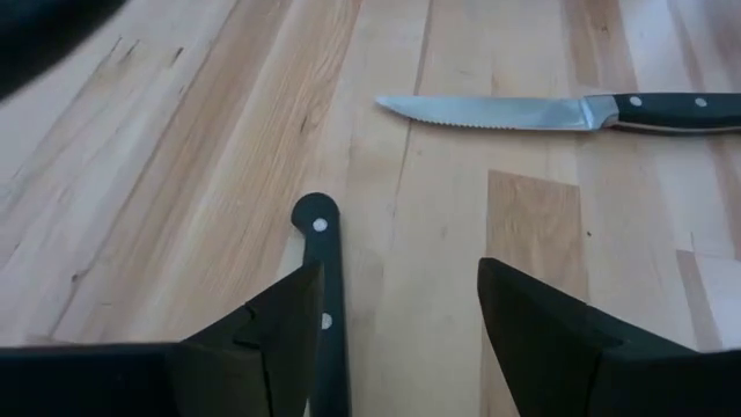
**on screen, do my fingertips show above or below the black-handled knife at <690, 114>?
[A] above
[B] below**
B

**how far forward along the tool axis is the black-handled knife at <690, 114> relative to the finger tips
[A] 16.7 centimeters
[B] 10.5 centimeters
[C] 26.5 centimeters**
B

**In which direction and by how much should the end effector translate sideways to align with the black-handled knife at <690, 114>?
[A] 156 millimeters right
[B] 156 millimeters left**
A

